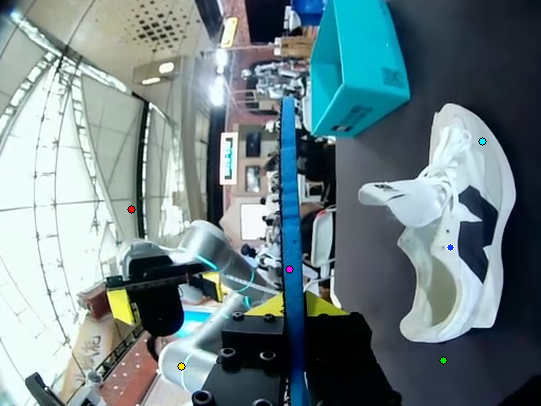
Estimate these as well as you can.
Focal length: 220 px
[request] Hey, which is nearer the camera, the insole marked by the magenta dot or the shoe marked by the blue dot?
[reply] the insole
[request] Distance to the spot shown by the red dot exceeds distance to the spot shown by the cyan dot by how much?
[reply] 216.2 inches
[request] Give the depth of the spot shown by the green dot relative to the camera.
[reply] 7.9 inches
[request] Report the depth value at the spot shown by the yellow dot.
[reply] 14.7 inches
